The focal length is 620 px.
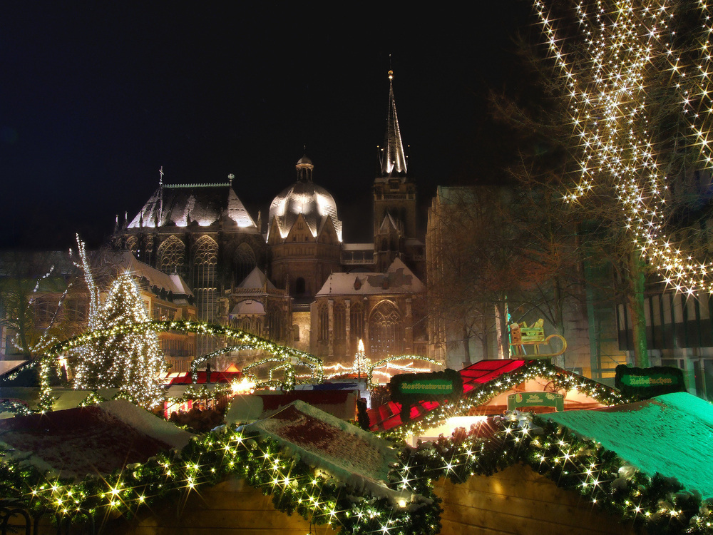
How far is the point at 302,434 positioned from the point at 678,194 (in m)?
11.6

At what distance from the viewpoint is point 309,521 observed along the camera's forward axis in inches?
139

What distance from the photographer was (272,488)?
3561 mm

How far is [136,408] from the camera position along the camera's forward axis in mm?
4750

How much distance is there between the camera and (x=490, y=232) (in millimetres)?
23688

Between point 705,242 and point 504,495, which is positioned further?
point 705,242

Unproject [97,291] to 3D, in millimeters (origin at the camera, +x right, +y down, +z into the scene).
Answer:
(-13126, 1210, 31281)

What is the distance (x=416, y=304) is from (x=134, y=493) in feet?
166

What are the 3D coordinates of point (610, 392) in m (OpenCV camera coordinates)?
(2.56, 1.26, 6.22)

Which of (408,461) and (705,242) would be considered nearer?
(408,461)

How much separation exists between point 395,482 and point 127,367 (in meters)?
16.5

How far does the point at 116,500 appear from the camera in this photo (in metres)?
3.64

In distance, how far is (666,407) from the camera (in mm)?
4301

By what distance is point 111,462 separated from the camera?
4082 millimetres

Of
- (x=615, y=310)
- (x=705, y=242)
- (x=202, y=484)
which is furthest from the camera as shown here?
(x=615, y=310)

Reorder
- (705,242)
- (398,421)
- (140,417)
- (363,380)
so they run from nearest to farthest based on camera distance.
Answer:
1. (140,417)
2. (398,421)
3. (705,242)
4. (363,380)

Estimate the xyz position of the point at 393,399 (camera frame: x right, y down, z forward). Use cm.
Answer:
(42, 149, 698)

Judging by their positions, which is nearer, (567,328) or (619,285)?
(619,285)

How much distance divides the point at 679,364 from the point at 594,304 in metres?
6.69

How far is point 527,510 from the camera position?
149 inches

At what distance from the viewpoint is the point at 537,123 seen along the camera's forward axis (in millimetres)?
15797

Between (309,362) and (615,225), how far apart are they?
7546 mm

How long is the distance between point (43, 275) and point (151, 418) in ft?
167
